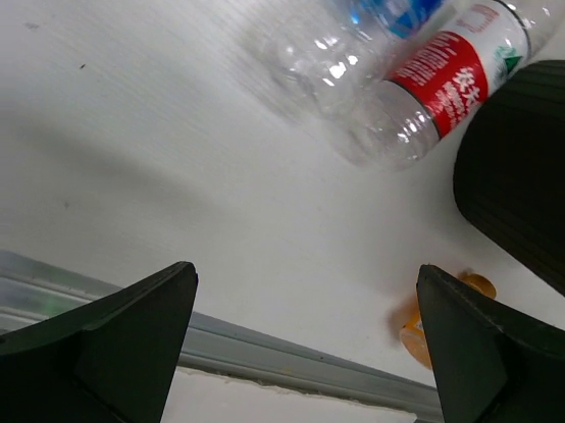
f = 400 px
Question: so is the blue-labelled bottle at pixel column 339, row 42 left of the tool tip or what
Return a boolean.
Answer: false

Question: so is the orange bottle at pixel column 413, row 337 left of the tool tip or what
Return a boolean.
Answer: false

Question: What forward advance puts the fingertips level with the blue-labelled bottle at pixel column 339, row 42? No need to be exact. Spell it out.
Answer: one hundred ninety-eight millimetres

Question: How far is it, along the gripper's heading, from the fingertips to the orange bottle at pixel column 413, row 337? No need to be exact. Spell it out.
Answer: one hundred one millimetres

